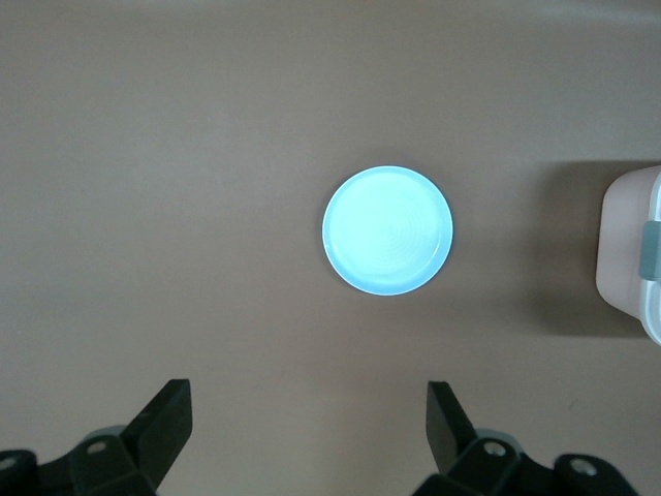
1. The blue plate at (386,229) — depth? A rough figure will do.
59cm
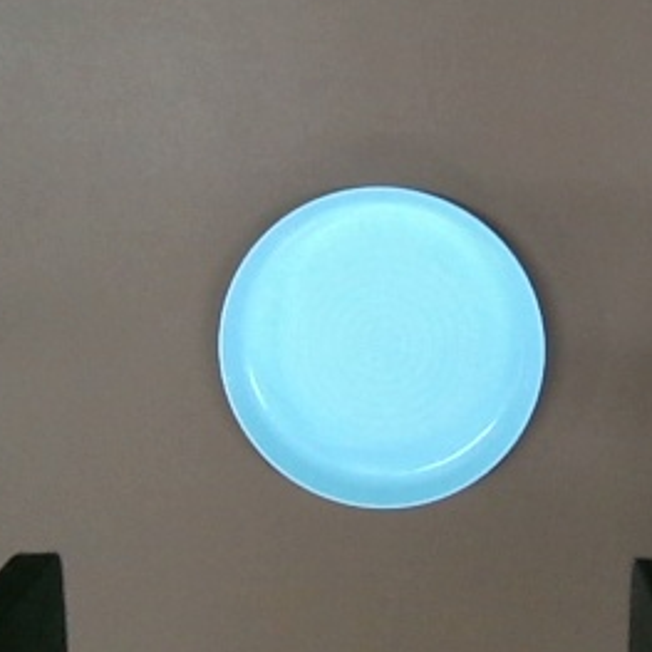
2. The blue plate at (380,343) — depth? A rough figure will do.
56cm
